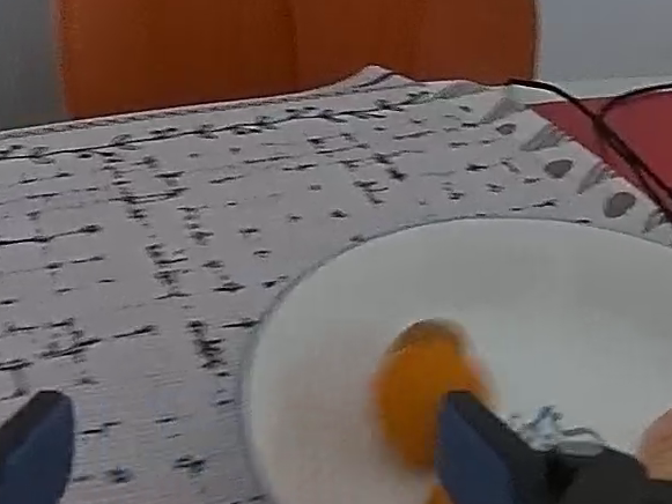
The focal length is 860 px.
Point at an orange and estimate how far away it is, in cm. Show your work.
Pixel: (430, 362)
Edge pixels: (384, 435), (464, 343)
Size in the image = √((464 − 384)² + (435 − 343)²) = 122 px
Actual size ≈ 3.7 cm
Distance from the camera = focal length × actual size / size in the image = 860 × 3.7 / 122 = 26.1 cm
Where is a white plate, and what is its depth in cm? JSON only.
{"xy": [591, 326], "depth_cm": 30.1}
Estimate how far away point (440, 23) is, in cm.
78.5
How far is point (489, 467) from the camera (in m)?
0.113
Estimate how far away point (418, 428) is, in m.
0.247
